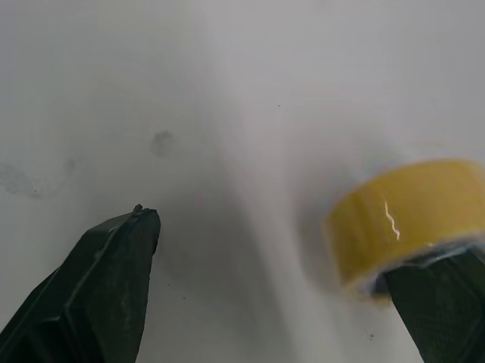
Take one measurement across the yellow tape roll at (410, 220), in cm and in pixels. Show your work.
Actual size ~ 2.0 cm
Opposite edges: (384, 174), (427, 251)
Size in pixels = sqrt((427 - 384)**2 + (251 - 174)**2) = 88 px
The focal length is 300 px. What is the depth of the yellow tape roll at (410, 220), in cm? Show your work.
Depth = focal length * actual size / size in pixels = 300 * 2.0 / 88 = 6.8 cm
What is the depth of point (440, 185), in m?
0.067
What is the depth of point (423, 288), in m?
0.067
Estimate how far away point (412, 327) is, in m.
0.073
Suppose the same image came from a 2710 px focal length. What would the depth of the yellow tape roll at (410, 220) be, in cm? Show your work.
Depth = focal length * actual size / size in pixels = 2710 * 2.0 / 88 = 61.6 cm
